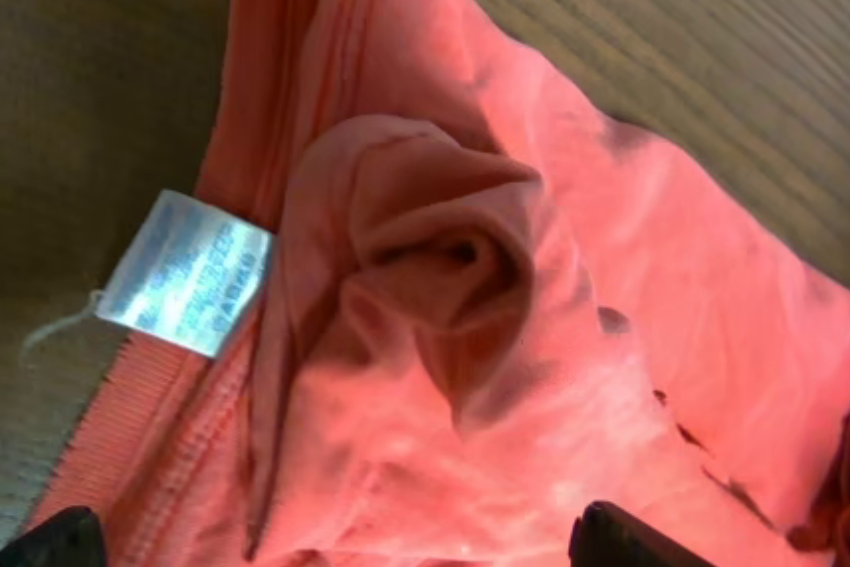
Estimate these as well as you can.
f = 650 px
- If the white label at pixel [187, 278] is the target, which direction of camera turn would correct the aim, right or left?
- left
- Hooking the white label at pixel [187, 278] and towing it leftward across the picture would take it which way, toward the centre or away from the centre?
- away from the centre
